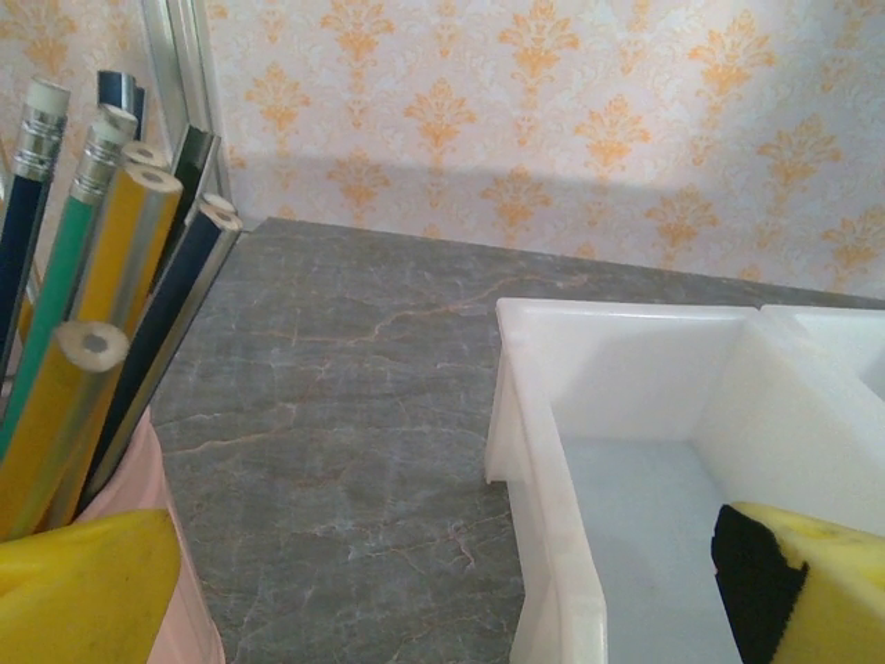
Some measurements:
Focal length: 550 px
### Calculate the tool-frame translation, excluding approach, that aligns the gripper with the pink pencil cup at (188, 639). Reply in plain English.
Go 6.7 cm to the left and 6.4 cm down.

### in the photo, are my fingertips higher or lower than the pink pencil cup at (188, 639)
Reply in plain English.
In the photo, the fingertips appear higher than the pink pencil cup at (188, 639).

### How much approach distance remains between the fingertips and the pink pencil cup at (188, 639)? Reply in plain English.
Around 2.3 cm forward.

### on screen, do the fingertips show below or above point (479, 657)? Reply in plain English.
The fingertips appear above point (479, 657) in the photo.

